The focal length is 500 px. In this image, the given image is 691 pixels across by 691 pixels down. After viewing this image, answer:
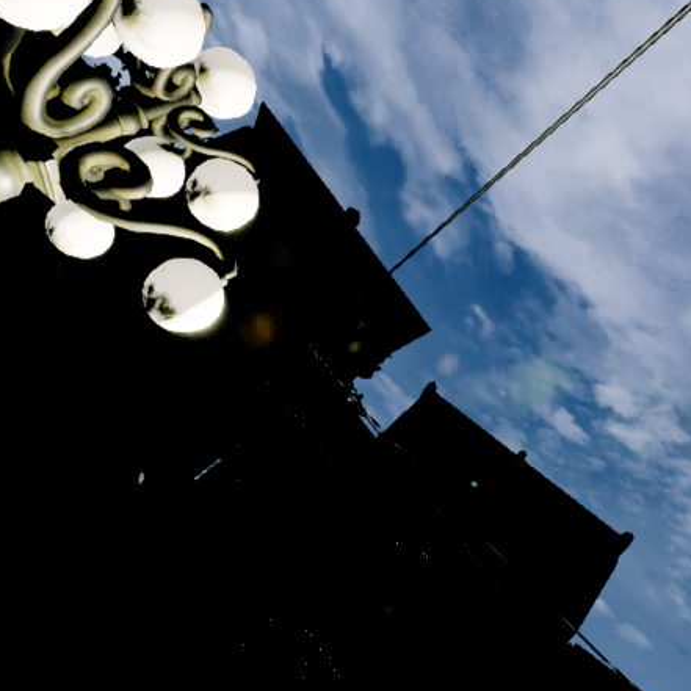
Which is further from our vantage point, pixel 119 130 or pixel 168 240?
pixel 168 240

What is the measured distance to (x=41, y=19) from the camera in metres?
1.18

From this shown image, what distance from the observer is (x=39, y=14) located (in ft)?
3.84

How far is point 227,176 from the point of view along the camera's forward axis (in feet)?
5.85

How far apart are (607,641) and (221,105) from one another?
3762 inches

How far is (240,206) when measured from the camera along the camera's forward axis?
181cm

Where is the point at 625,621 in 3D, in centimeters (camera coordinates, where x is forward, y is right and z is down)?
(7447, 4456, 4355)

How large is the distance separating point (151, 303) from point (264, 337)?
14.1 metres

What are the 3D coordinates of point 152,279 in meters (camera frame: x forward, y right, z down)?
(1.66, -0.60, -0.21)

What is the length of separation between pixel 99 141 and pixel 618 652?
96.2 m

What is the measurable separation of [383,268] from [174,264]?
2034 cm

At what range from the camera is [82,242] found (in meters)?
2.23

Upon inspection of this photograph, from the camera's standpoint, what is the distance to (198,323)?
1.70 metres

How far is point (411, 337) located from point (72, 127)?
2135 centimetres

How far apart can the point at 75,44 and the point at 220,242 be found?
648 mm

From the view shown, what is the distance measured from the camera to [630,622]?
74269 mm

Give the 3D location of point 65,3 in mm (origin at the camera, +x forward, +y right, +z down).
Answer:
(1177, -603, -747)

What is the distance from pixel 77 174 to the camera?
1.71 m

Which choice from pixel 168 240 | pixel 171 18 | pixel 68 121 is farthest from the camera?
pixel 168 240

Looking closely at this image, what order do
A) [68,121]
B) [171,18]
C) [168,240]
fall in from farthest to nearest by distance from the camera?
1. [168,240]
2. [68,121]
3. [171,18]

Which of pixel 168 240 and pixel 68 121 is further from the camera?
pixel 168 240

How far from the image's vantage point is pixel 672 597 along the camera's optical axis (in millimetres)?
74224
